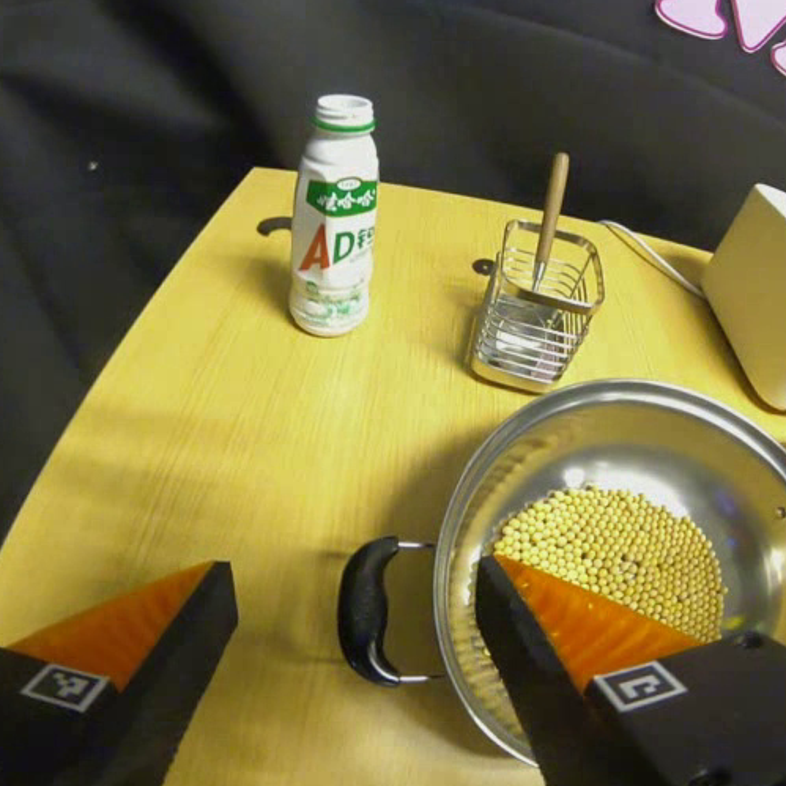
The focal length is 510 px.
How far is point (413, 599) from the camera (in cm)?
25.1
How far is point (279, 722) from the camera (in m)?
0.184
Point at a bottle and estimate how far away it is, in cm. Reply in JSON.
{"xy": [337, 159], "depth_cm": 30.3}
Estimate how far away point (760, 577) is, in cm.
23.4
